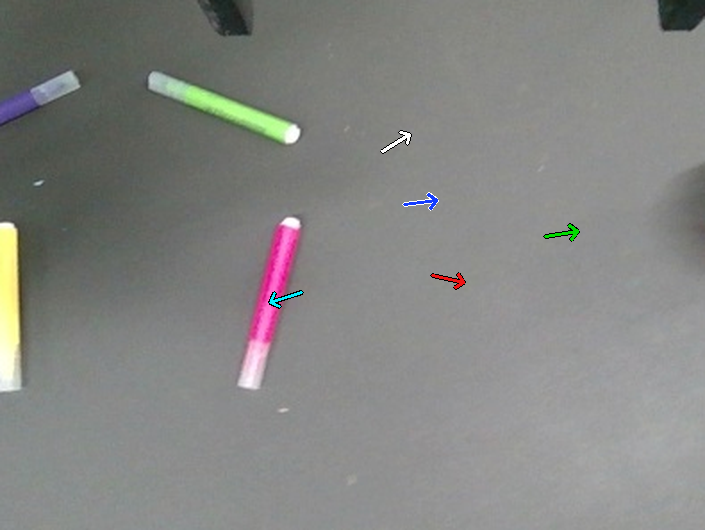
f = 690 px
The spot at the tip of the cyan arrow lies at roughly 533 millimetres from the camera.
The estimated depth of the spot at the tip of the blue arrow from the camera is 544 millimetres.
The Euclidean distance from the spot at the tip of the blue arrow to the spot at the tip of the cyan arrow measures 151 millimetres.
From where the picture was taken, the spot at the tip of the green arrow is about 527 millimetres away.
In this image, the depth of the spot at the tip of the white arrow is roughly 557 millimetres.
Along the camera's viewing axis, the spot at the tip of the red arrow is 529 millimetres out.
